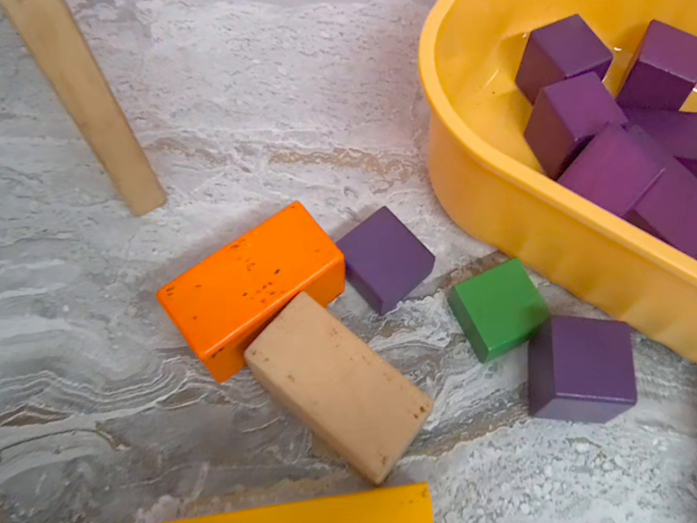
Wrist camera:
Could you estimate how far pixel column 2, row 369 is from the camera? Depth: 21.3 centimetres.
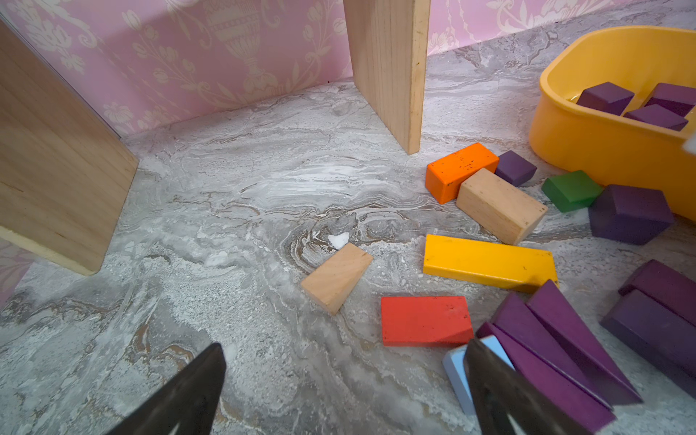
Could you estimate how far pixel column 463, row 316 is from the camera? Depth: 16.8 centimetres.
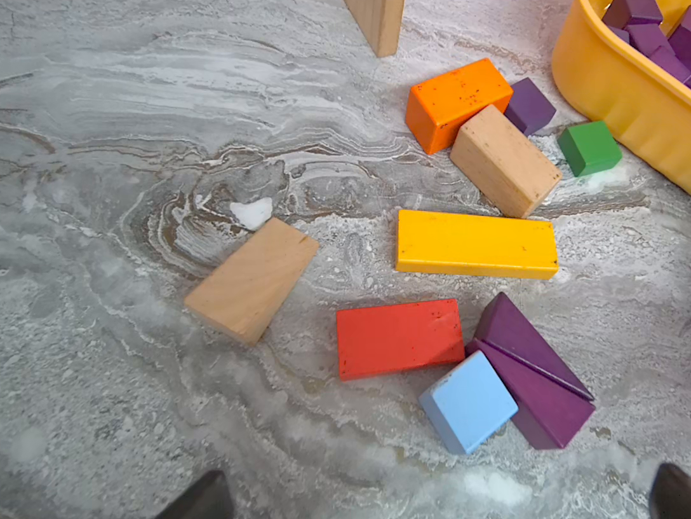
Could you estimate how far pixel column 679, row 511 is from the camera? Depth: 7.3 centimetres.
